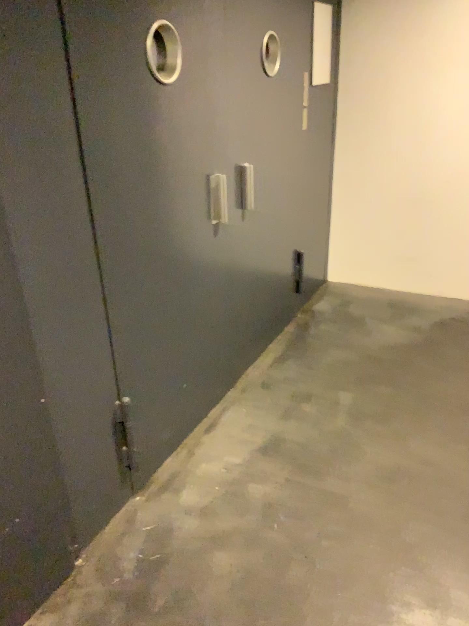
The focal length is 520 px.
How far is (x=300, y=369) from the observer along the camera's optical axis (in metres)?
2.83

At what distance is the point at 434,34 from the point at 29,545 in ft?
10.8

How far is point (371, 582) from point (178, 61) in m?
1.86

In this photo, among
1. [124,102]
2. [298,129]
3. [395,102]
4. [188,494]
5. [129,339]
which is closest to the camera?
[124,102]

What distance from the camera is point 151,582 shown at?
168cm

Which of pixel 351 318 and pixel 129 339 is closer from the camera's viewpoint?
pixel 129 339

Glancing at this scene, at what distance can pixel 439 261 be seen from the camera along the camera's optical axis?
11.6 feet

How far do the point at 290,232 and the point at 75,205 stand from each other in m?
1.87

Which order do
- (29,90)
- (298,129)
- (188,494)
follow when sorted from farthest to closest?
(298,129), (188,494), (29,90)

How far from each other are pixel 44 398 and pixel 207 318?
1005 millimetres

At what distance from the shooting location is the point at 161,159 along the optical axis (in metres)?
1.86

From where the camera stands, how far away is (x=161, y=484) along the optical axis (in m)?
2.07

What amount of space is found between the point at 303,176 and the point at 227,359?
130 cm

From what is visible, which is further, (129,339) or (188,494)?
(188,494)

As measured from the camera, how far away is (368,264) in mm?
3801

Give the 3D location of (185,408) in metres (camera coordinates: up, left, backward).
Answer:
(-0.46, 0.22, -2.35)

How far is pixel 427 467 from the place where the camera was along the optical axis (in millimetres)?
2102

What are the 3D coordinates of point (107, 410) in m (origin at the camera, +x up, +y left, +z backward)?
(-0.37, 0.44, -1.83)

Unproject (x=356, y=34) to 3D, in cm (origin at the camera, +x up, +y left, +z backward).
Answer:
(169, -77, -324)

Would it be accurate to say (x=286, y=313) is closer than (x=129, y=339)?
No

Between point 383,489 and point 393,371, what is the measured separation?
0.88 metres

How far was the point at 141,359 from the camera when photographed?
197cm

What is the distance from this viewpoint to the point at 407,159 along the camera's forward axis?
11.1ft
